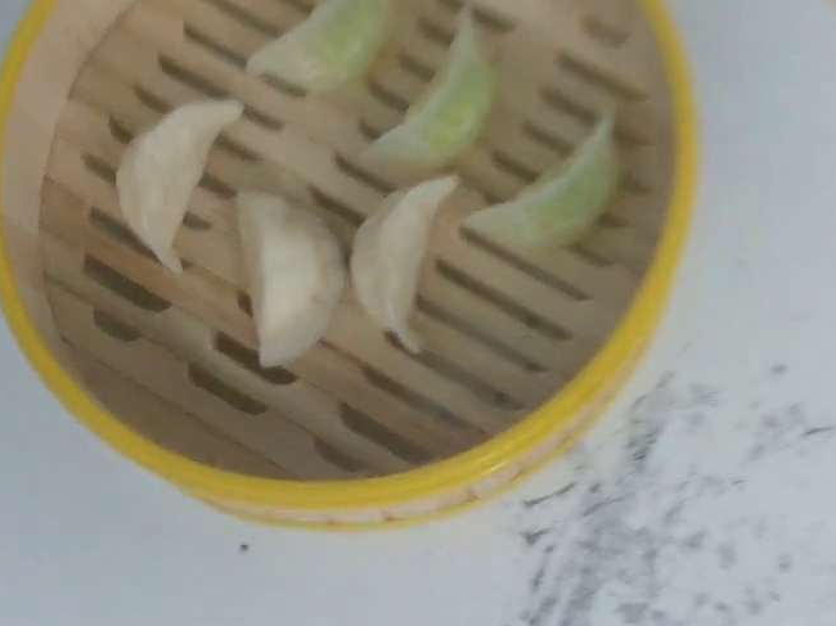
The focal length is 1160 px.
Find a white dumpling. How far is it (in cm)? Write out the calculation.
Position in the image: (162, 165)
Endpoints: (141, 241), (194, 103)
Apparent span = √((194 − 141)² + (241 − 103)²) = 148 px
True span ≈ 4.9 cm
Depth = focal length × true span ÷ apparent span = 1160 × 4.9 ÷ 148 = 38.4 cm
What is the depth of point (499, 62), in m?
0.402
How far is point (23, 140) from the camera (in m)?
0.376
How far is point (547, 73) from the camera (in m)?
0.400
